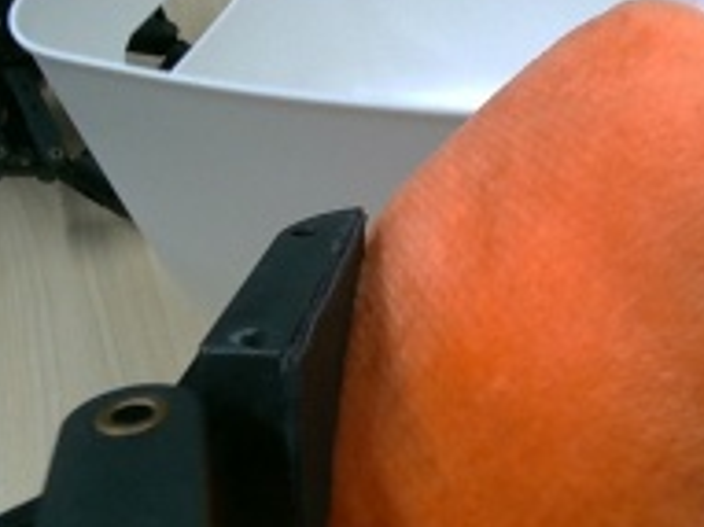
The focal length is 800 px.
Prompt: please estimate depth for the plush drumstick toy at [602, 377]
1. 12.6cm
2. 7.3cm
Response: 2.

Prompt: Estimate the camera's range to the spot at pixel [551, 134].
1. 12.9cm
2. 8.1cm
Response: 2.

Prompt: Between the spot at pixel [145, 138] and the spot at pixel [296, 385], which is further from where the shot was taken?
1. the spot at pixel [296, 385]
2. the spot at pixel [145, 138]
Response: 2.

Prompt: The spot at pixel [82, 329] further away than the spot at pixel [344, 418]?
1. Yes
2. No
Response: 1.

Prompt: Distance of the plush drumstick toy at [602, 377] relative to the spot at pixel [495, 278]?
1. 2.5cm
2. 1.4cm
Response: 2.

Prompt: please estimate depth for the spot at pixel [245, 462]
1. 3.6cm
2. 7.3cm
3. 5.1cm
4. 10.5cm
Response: 2.

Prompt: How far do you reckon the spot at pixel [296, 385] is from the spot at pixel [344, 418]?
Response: 1.7cm

